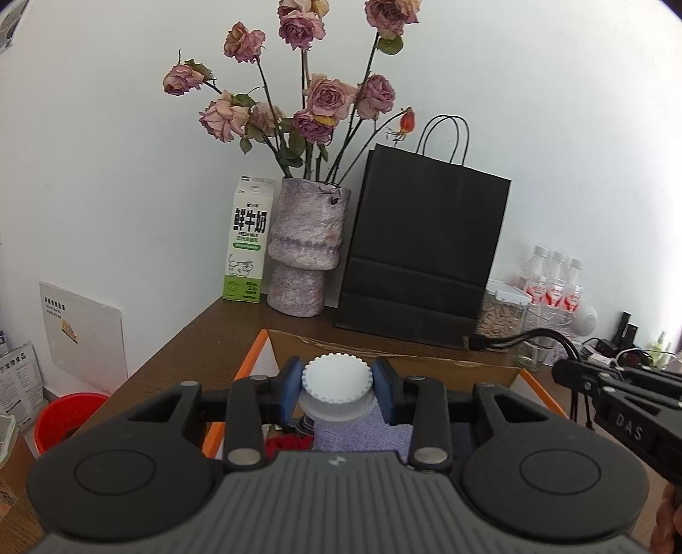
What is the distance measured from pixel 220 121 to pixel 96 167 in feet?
1.762

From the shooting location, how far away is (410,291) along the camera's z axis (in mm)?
545

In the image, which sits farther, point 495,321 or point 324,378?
point 495,321

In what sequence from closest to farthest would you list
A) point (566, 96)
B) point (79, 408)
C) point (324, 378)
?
1. point (324, 378)
2. point (566, 96)
3. point (79, 408)

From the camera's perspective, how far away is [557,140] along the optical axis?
549 millimetres

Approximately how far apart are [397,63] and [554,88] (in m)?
0.389

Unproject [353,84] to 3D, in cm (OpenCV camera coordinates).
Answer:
(3.0, -40.8, 55.3)

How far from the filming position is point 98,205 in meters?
0.645

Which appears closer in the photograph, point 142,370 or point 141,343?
point 142,370

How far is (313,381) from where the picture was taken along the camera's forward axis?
0.418 ft

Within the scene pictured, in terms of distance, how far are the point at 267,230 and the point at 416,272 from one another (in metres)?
0.272

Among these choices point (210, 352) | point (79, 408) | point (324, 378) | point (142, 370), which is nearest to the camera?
point (324, 378)

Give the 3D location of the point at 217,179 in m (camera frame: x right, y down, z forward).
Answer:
(-0.259, -0.226, 0.620)

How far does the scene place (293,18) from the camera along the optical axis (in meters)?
0.295

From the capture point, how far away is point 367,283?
1.789ft

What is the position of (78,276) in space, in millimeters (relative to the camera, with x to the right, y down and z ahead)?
(-763, -25, 703)

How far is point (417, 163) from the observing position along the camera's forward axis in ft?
1.658

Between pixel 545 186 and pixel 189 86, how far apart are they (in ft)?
2.423

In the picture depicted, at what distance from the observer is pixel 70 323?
742 millimetres

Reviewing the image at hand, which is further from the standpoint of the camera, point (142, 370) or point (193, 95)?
point (193, 95)

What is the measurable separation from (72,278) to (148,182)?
423mm

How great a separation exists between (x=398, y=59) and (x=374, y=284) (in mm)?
470

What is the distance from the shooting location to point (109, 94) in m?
0.562
